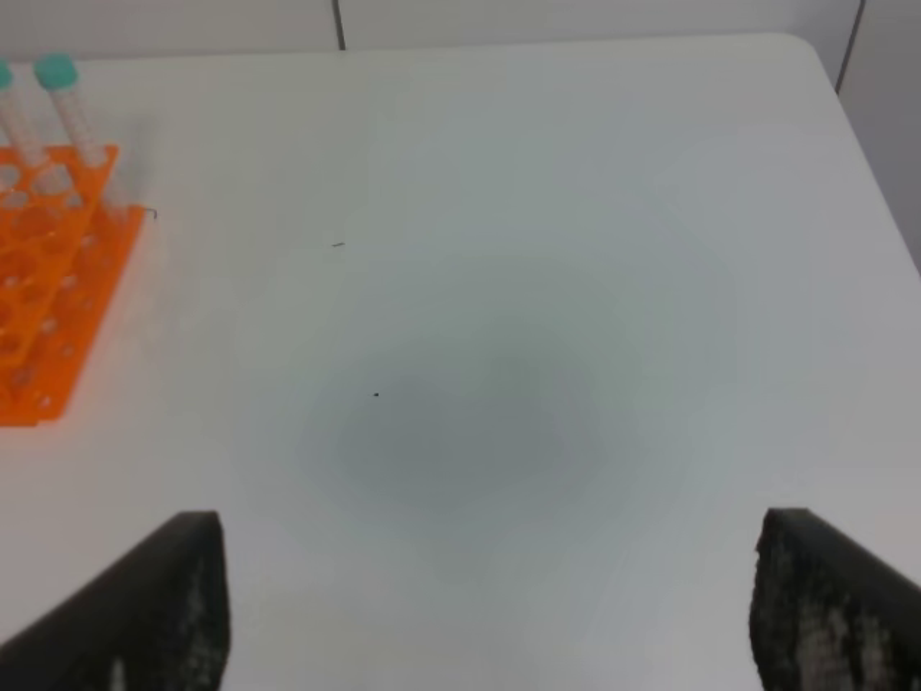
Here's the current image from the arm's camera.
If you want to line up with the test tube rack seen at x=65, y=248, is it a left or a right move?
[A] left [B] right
[A] left
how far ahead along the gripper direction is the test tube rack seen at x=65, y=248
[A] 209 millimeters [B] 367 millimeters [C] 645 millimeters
[B] 367 millimeters
